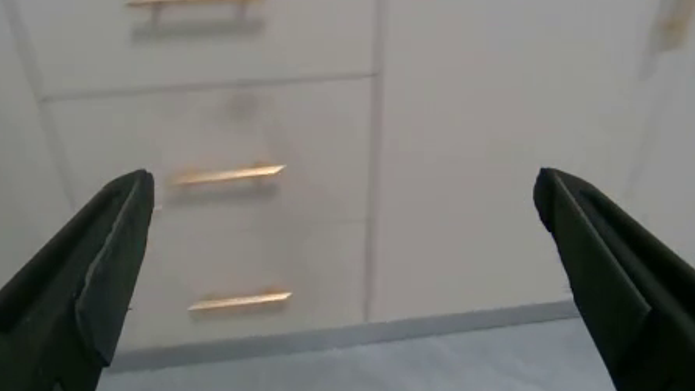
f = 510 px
Prompt: Find the depth of the point at <449, 295>. In cm, please. Leave out the unit.
Response: 92.3

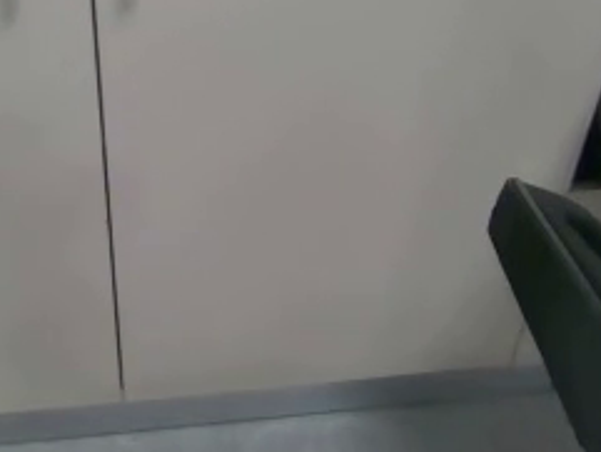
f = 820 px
Prompt: Find the depth of the point at <243, 58>. In cm, please. Leave out the unit.
Response: 62.7

